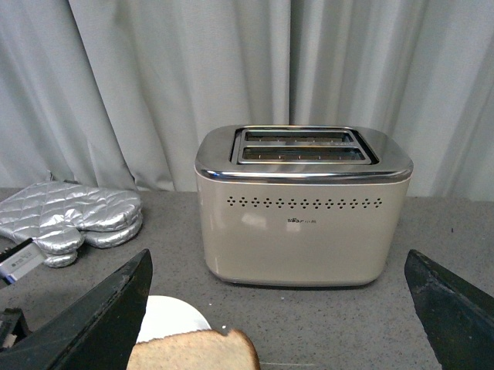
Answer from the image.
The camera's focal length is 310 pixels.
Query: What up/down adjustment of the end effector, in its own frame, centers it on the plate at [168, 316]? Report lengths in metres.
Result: 0.248 metres down
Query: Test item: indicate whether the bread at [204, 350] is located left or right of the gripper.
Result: left
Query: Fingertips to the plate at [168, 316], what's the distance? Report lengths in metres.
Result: 0.315 metres
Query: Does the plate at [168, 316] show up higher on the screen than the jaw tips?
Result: no
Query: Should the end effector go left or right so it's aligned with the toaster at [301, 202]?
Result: right
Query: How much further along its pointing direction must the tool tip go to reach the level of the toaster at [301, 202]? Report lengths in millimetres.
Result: 206 millimetres
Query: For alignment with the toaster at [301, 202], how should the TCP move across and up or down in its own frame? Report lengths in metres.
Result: 0.050 metres to the right, 0.110 metres down
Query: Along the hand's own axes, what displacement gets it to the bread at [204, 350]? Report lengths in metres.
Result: 0.051 metres to the left, 0.229 metres down, 0.111 metres forward
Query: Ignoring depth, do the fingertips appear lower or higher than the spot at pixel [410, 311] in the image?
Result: higher
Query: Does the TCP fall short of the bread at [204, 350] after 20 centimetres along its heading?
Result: no
